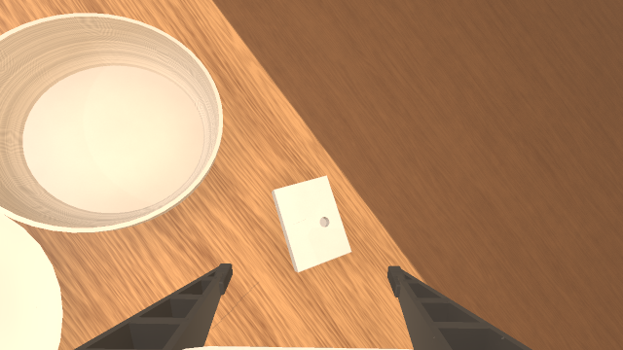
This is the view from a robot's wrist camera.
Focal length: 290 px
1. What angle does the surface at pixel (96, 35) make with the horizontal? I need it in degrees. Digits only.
76
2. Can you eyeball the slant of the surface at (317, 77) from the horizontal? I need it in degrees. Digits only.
0
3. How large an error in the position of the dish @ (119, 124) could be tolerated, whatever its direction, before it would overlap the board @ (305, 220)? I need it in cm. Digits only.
4.9
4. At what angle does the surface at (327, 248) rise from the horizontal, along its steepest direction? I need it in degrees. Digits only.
0
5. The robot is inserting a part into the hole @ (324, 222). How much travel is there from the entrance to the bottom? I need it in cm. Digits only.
0.7
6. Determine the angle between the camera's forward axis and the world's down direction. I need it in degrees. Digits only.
22
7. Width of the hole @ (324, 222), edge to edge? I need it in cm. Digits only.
0.8
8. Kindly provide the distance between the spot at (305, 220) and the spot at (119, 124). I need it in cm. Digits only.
15.3
